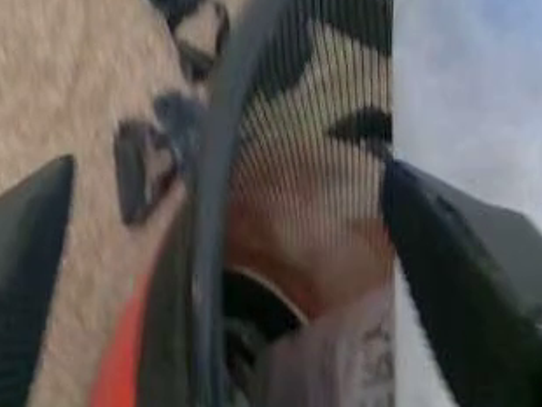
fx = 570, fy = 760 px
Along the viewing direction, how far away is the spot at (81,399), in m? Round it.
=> Depth: 0.35 meters.
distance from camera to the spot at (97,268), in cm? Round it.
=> Depth: 38 centimeters.
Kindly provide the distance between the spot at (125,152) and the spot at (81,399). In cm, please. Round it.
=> I'd say 14 centimeters.
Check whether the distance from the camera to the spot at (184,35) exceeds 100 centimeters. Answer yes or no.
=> No.
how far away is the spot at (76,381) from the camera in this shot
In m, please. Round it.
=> Close to 0.35 meters.
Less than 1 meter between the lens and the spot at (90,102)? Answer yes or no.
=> Yes.
